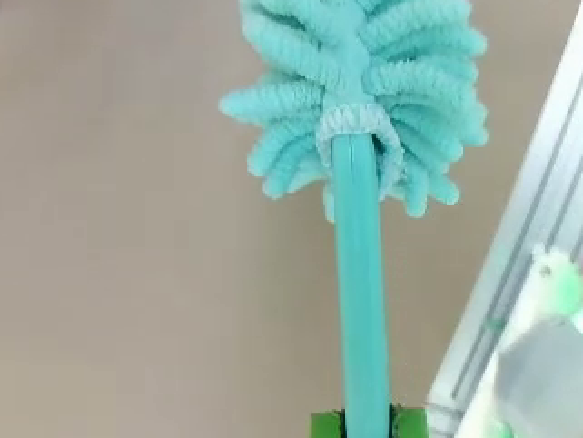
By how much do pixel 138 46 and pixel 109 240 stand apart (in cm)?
14.0

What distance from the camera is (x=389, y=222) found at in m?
0.457

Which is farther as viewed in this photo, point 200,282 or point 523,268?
point 523,268

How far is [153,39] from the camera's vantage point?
0.428 meters

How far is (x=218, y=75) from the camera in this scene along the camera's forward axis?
43.4 centimetres

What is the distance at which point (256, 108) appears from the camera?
150mm

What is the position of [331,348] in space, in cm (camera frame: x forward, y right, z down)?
(48.4, 2.9, 9.6)

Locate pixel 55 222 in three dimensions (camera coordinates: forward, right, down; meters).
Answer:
(0.465, -0.174, 0.001)

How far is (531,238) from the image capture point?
0.602 meters

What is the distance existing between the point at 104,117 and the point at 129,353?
180mm

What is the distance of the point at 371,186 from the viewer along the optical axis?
13.7cm

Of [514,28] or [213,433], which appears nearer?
[514,28]

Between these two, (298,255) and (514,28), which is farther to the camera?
(298,255)

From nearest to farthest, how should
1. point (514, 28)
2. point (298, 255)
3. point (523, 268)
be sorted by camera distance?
point (514, 28), point (298, 255), point (523, 268)

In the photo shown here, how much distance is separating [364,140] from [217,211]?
328mm

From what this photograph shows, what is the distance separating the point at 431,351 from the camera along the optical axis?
0.481m

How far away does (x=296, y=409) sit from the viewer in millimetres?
499

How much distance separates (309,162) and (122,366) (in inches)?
15.27

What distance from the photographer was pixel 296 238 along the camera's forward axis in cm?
46.2

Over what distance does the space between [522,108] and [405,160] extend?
0.311 m

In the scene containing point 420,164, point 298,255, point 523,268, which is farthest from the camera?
point 523,268

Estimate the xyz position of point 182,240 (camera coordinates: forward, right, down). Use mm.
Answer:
(466, -78, 15)

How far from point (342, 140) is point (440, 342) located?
1.220 feet
